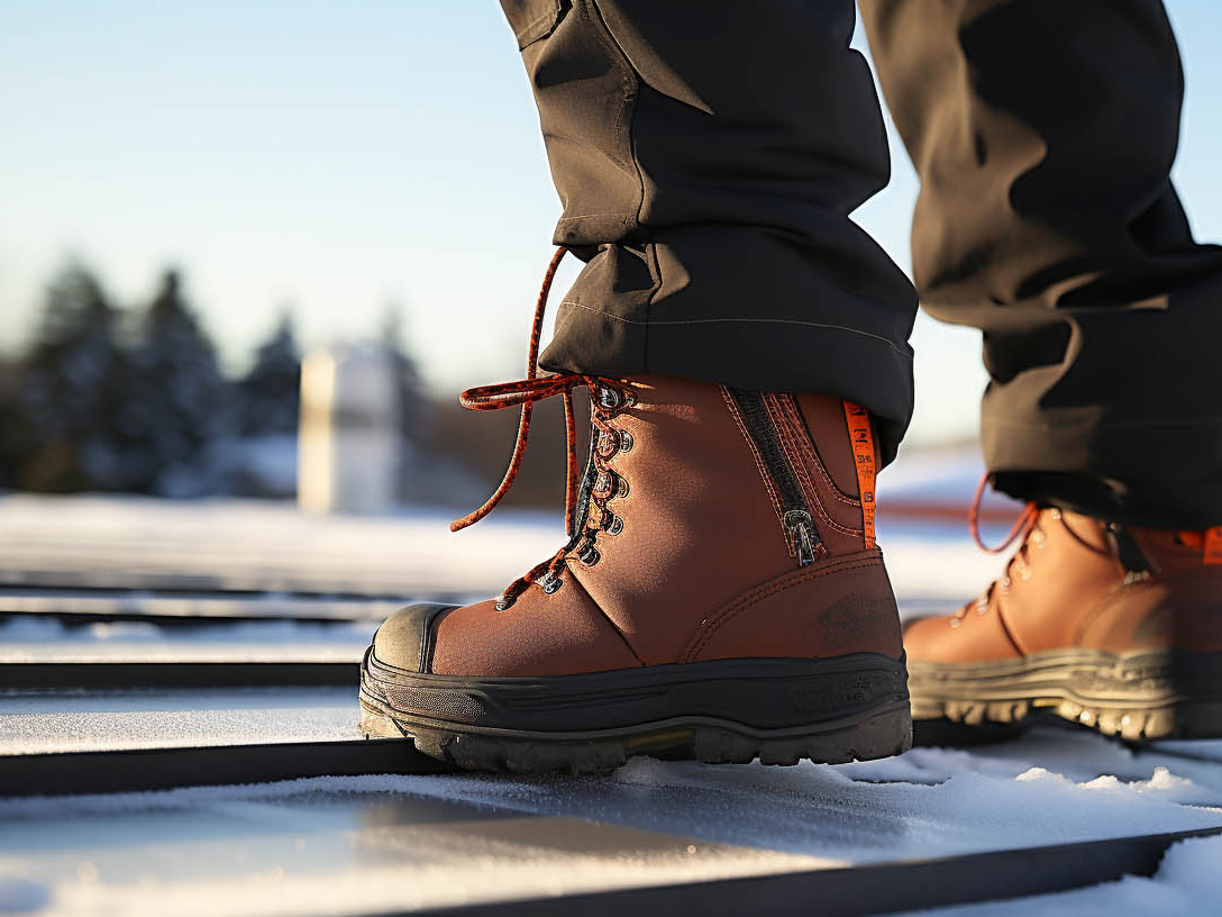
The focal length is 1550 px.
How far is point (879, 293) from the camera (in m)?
0.875
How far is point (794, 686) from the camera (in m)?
0.816
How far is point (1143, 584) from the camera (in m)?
1.066
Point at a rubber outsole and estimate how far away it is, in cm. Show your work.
Location: (648, 742)
Opposite edges: (364, 733), (909, 742)
Apparent span = sqrt((909 - 364)**2 + (742 - 733)**2) = 545 px
Real span ~ 28.4 cm
Depth = focal length * real span / apparent span = 1550 * 28.4 / 545 = 80.8 cm
